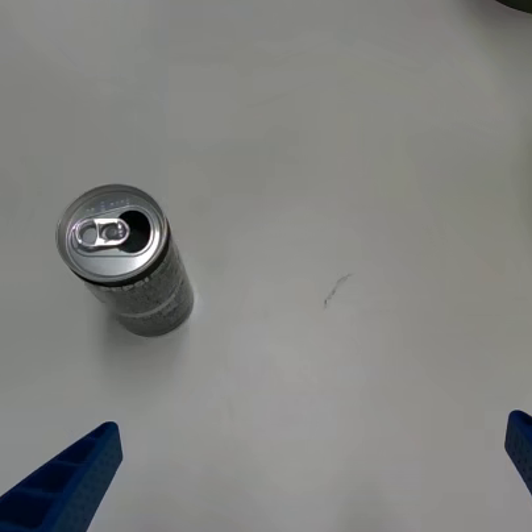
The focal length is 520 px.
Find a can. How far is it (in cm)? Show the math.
Position in the image: (124, 248)
Opposite edges: (94, 294), (168, 224)
Apparent size = √((168 - 94)² + (294 - 224)²) = 102 px
Real size ≈ 5.1 cm
Depth = focal length · real size / apparent size = 520 · 5.1 / 102 = 26.0 cm
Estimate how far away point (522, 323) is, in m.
0.364
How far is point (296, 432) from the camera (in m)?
0.324
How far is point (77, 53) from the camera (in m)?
0.402
